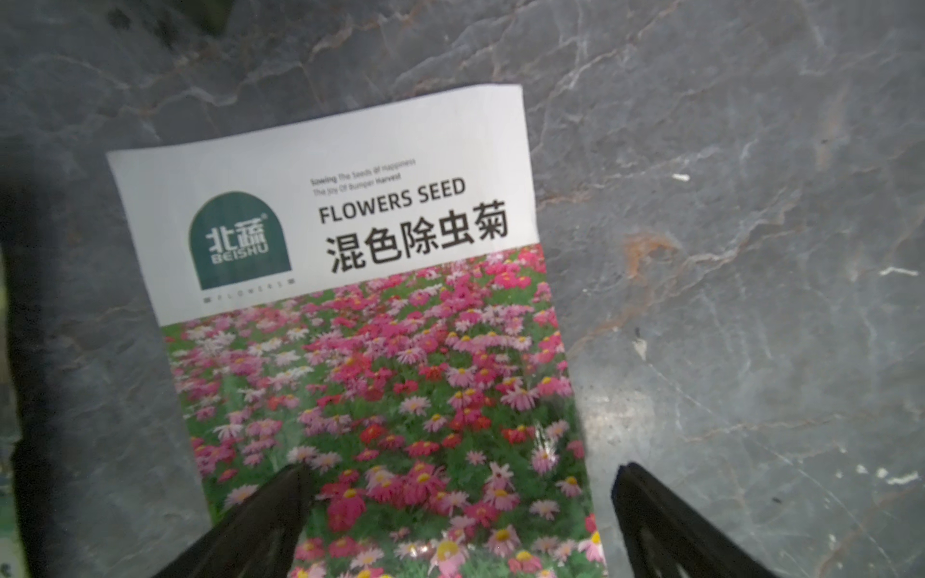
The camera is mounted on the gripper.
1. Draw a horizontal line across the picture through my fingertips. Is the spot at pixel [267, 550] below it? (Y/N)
Y
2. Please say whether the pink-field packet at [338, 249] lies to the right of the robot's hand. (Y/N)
N
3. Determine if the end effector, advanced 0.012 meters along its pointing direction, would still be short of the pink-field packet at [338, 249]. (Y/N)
Y
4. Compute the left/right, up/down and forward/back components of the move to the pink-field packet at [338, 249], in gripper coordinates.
left: 0.034 meters, up: 0.057 meters, forward: 0.025 meters
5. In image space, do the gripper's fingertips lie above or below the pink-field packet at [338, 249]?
below
